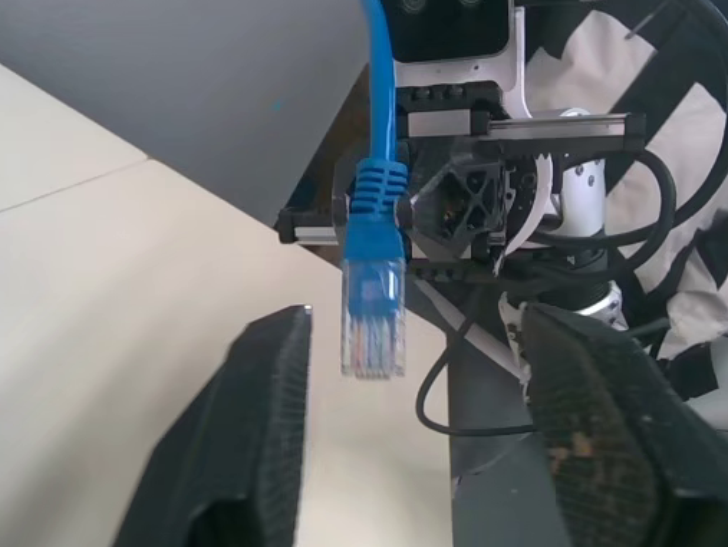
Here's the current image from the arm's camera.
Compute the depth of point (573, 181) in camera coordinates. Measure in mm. Roughly 287 millimeters.
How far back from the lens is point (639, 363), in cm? It's 7.4 centimeters away.
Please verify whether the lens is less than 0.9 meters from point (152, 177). Yep.
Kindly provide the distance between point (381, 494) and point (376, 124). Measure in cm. I'd say 33.1 centimeters.
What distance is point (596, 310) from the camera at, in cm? Maybe 31.3 centimeters.
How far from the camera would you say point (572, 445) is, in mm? Roughly 79 millimeters.
